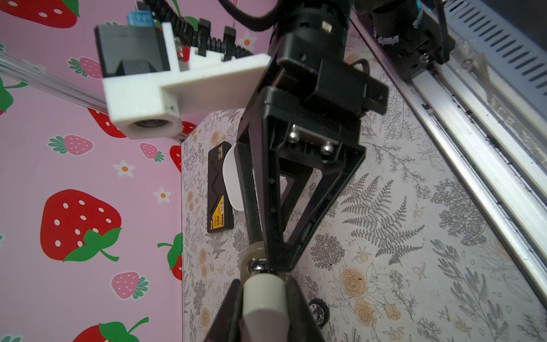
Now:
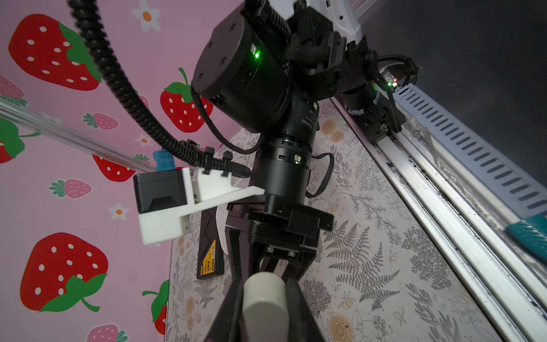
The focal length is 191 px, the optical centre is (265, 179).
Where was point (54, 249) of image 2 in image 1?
[65, 205]
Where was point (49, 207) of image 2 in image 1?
[53, 164]
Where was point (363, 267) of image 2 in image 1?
[382, 222]
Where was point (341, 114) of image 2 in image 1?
[367, 45]
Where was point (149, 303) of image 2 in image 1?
[164, 253]
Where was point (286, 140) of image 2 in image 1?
moved
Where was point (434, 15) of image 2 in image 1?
out of view
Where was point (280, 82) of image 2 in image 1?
moved
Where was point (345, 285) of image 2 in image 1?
[361, 240]
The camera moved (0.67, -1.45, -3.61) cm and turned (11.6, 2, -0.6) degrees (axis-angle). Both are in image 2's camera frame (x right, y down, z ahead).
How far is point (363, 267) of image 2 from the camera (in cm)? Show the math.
In image 1: (382, 222)
Lens distortion: small, but non-square pixels can throw off triangulation
Estimated depth ≈ 32.5 cm
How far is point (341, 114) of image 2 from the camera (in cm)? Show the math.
In image 1: (367, 45)
Lens distortion: small, but non-square pixels can throw off triangulation
Estimated depth ≈ 46.6 cm
